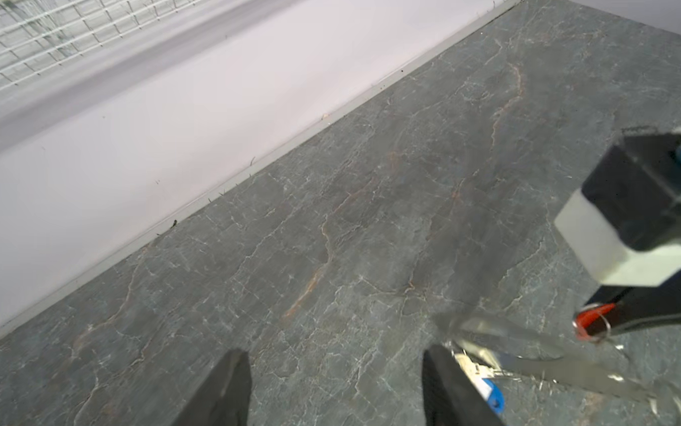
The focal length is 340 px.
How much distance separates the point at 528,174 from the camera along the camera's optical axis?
41.8cm

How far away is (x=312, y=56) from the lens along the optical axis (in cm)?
46.4

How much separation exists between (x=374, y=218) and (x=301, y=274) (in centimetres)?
10.6

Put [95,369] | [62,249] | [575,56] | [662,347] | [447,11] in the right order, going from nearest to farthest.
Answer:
[662,347] < [95,369] < [62,249] < [575,56] < [447,11]

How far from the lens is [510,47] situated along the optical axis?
0.552 metres

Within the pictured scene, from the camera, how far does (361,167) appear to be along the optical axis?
1.504ft

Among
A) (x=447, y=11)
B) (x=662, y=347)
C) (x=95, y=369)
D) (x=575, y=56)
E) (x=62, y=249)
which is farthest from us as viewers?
(x=447, y=11)

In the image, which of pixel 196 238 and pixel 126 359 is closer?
pixel 126 359

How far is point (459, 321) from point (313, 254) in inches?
6.50

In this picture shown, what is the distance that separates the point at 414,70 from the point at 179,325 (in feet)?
1.591

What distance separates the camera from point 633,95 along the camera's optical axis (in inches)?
18.20

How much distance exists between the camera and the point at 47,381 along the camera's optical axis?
36.4 centimetres

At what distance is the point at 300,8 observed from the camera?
0.414 metres

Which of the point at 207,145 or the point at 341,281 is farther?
the point at 207,145

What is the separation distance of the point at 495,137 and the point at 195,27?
395mm

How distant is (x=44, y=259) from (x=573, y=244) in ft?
1.701

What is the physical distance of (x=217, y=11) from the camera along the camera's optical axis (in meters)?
0.359

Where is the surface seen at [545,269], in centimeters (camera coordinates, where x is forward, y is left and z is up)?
(35.8, -20.7, -5.1)

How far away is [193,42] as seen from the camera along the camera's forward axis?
14.27 inches

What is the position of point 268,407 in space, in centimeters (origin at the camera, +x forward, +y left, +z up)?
(32.5, 6.7, -16.3)

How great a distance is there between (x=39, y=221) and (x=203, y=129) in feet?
0.665

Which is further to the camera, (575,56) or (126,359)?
(575,56)

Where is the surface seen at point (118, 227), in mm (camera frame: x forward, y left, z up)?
(434, 289, -17)
